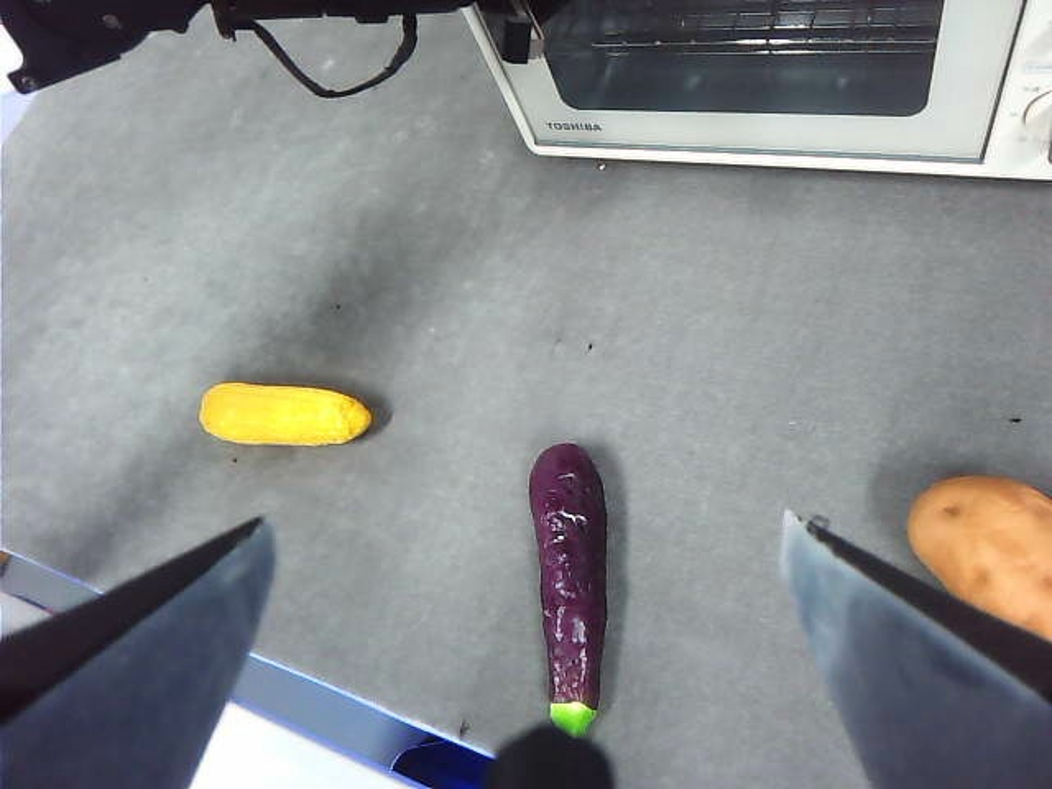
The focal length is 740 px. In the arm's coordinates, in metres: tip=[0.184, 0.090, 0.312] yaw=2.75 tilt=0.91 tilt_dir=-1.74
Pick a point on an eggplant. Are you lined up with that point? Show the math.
Eggplant: at (571, 551)
Going straight down, the gripper lands at: (690, 714)
Offset right in the image ≈ -0.055 m
Offset up in the image ≈ 0.079 m
Image right, in the arm's axes = (cos(yaw), sin(yaw)) = (cos(2.75), sin(2.75)) = (-0.924, 0.382)
Image up, in the arm's axes = (-sin(yaw), cos(yaw)) = (-0.382, -0.924)
Move = offset right × image right + offset up × image up = -0.055 × (-0.924, 0.382) + 0.079 × (-0.382, -0.924) = (0.021, -0.094) m
New position = tip + move = (0.184, 0.090) + (0.021, -0.094) = (0.205, -0.004) m
Length of the move = √(0.021² + (-0.094)²) = 0.096 m
Lined up (within 0.02 m)? 0.096 ≥ 0.02, so no
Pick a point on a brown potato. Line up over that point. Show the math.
Brown potato: at (987, 553)
Going straight down, the gripper lands at: (690, 714)
Offset right in the image ≈ 0.141 m
Offset up in the image ≈ 0.058 m
Image right, in the arm's axes = (cos(yaw), sin(yaw)) = (cos(2.75), sin(2.75)) = (-0.924, 0.382)
Image up, in the arm's axes = (-sin(yaw), cos(yaw)) = (-0.382, -0.924)
Move = offset right × image right + offset up × image up = 0.141 × (-0.924, 0.382) + 0.058 × (-0.382, -0.924) = (-0.152, 0.000) m
New position = tip + move = (0.184, 0.090) + (-0.152, 0.000) = (0.032, 0.090) m
Length of the move = √((-0.152)² + 0.000²) = 0.152 m
Lined up already (within 0.02 m)? 0.152 ≥ 0.02, so no
